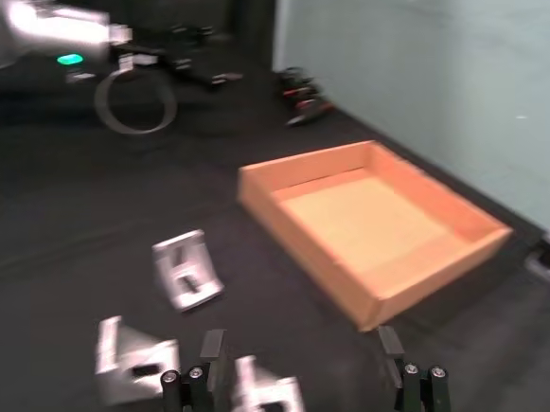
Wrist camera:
Operator: Now determine: the spot at pixel x=204, y=107 or the spot at pixel x=49, y=262, which is farther from the camera?
Robot: Measured from the camera, the farther of the spot at pixel x=204, y=107 and the spot at pixel x=49, y=262 is the spot at pixel x=204, y=107.
Operator: the depth at the spot at pixel x=513, y=355 in metres?
Robot: The z-distance from the camera to the spot at pixel x=513, y=355 is 0.301 metres.
Operator: Checking: how far is the spot at pixel x=302, y=122 from my camera right now in metres?
Robot: The distance between the camera and the spot at pixel x=302, y=122 comes out to 0.592 metres.
Operator: what is distance of the spot at pixel x=28, y=385 to the camera
[metres]
Robot: From where the picture was taken, the spot at pixel x=28, y=385 is about 0.224 metres away.
Operator: distance camera the spot at pixel x=365, y=376
[metres]
Robot: The z-distance from the camera to the spot at pixel x=365, y=376 is 0.264 metres.
Operator: Please tell me the depth of the spot at pixel x=493, y=297 as seen from the camera. [metres]
Robot: From the lens, the spot at pixel x=493, y=297 is about 0.350 metres away.
Operator: Determine the distance from the spot at pixel x=365, y=376 to the spot at pixel x=302, y=122. [metres]
Robot: The spot at pixel x=365, y=376 and the spot at pixel x=302, y=122 sit about 0.416 metres from each other.
